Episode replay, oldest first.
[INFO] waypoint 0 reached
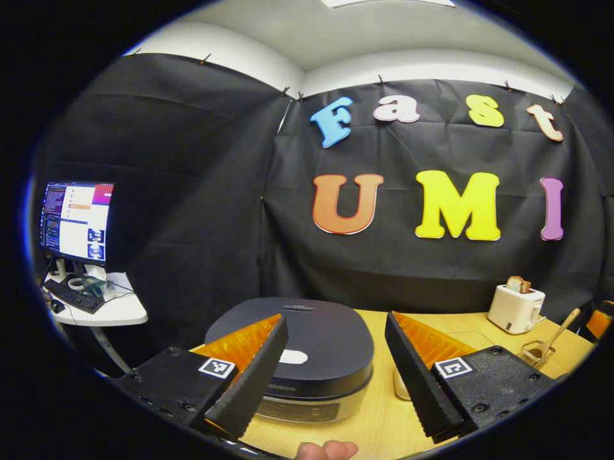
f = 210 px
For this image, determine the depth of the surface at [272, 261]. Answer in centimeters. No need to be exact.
Close to 93 centimetres.
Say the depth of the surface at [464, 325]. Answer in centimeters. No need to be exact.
I'd estimate 45 centimetres.
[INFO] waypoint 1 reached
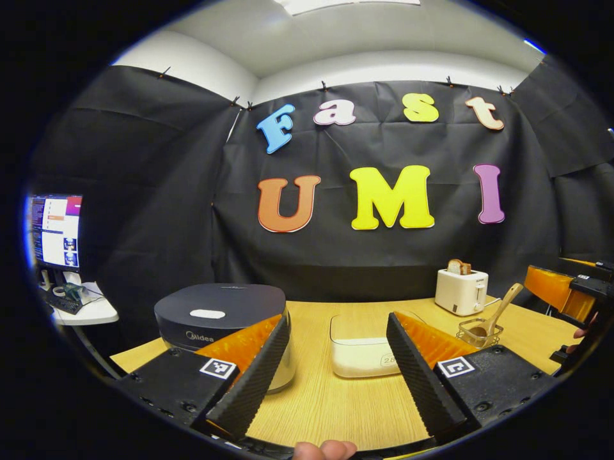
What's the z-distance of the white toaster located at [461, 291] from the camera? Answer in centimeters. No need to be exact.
The depth is 45 centimetres.
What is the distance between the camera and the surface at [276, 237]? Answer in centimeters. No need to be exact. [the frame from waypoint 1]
87 centimetres or so.
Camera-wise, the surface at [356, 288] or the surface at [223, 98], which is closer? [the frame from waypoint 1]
the surface at [356, 288]
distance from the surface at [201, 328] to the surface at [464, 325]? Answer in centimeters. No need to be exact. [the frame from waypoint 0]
108 centimetres or so.
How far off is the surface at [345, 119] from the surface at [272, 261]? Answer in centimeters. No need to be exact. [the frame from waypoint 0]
The distance is about 86 centimetres.
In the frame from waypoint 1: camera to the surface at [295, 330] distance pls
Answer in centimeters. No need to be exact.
52 centimetres, roughly.
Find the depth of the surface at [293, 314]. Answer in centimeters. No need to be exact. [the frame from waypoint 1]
Looks like 65 centimetres.
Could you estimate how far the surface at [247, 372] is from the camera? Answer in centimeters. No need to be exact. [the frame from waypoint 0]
Maybe 7 centimetres.
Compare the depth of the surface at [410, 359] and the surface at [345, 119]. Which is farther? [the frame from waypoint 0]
The surface at [345, 119] sits farther back.
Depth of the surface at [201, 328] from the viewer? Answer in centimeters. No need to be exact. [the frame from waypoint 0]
Roughly 76 centimetres from the viewpoint.
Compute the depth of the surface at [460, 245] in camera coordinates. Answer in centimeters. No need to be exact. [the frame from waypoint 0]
About 55 centimetres from the camera.
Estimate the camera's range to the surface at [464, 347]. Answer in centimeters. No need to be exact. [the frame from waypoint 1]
Looks like 7 centimetres.
